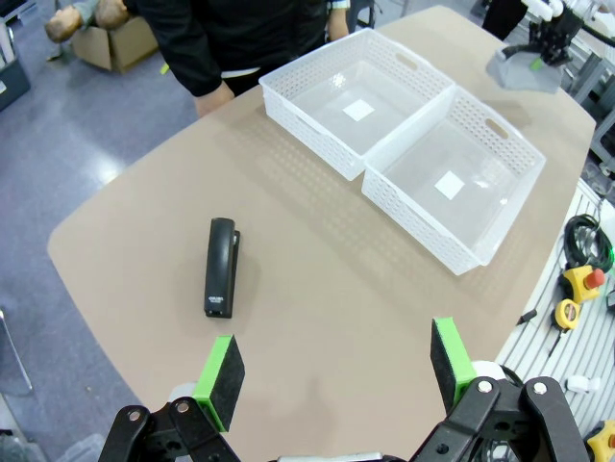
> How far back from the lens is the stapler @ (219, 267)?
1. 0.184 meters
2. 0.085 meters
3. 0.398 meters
3.
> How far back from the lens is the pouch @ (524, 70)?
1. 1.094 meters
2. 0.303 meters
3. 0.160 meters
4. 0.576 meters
4.
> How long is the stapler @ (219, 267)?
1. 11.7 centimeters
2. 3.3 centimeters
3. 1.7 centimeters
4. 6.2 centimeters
1.
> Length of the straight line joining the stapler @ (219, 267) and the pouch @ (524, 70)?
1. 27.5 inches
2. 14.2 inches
1.
